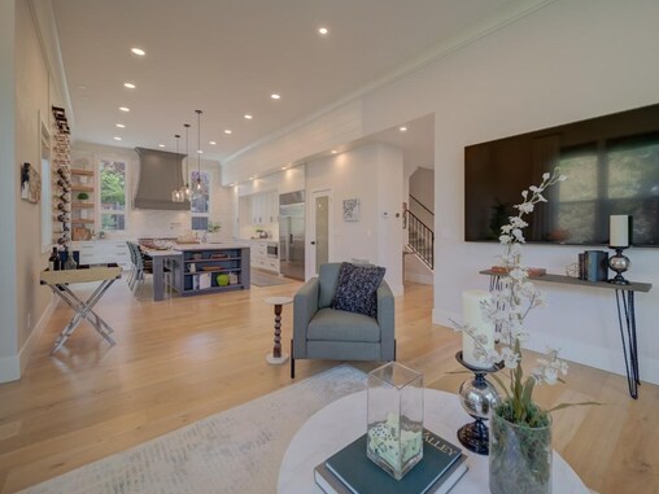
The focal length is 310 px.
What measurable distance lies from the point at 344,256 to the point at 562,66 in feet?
14.0

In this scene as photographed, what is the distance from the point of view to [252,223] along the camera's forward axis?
10108 mm

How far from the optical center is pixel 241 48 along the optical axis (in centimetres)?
407

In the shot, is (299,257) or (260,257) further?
(260,257)

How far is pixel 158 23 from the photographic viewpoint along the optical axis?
12.1 feet

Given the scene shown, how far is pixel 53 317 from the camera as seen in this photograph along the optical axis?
4456 millimetres

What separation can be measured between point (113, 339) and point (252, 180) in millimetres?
6535

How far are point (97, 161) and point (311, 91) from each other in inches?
275

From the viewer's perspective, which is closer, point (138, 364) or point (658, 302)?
point (658, 302)

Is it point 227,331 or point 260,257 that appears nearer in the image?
point 227,331

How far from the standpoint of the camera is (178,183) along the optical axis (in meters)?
9.58

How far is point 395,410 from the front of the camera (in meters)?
1.03

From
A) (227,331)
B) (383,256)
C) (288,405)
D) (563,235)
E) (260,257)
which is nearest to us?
(288,405)

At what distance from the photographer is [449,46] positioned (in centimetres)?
365

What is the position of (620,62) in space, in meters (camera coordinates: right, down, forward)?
(2.44, -1.54, 2.45)

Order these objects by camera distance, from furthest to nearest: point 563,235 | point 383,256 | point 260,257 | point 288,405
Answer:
point 260,257
point 383,256
point 563,235
point 288,405

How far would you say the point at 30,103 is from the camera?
11.3ft

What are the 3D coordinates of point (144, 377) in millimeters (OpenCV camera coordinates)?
(-1475, 1062, 2637)

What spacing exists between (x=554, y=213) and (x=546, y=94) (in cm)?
119

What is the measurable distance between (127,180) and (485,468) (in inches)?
419

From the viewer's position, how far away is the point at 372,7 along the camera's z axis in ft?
10.6

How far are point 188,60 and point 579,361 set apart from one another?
5729 millimetres

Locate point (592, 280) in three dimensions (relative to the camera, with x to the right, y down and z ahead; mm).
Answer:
(2142, 277, 2376)
